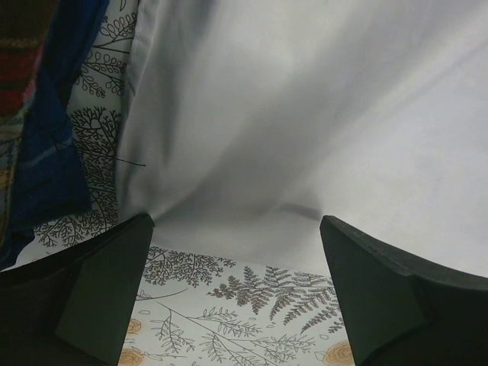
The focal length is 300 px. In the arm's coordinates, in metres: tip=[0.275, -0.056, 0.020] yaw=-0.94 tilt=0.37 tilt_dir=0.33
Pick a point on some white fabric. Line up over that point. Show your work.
White fabric: pixel (278, 113)
Going straight down, the gripper lands at: (234, 215)
Error right in the image: about 0.020 m
Error up in the image: about 0.052 m
Image right, in the arm's axes = (cos(yaw), sin(yaw)) = (cos(-0.94), sin(-0.94)) = (0.590, -0.808)
Image up, in the arm's axes = (-sin(yaw), cos(yaw)) = (0.808, 0.590)
Move = error right * image right + error up * image up = 0.020 * (0.590, -0.808) + 0.052 * (0.808, 0.590) = (0.054, 0.015) m
Goal = tip + move = (0.275, -0.056) + (0.054, 0.015) = (0.329, -0.041) m
Distance to move = sqrt(0.054^2 + 0.015^2) = 0.056 m
Lined up to begin with (within 0.02 m)? 0.056 >= 0.02, so no
